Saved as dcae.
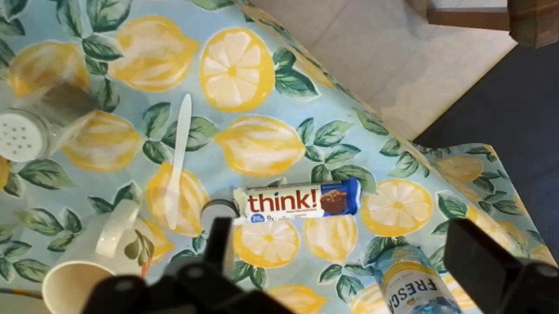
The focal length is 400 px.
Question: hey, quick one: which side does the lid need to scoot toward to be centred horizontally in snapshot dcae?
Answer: right

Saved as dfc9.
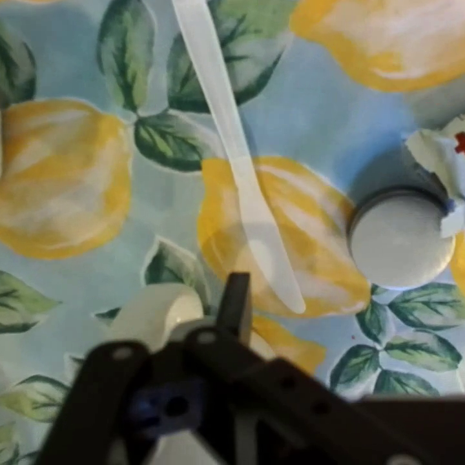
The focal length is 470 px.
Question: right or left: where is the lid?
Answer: right

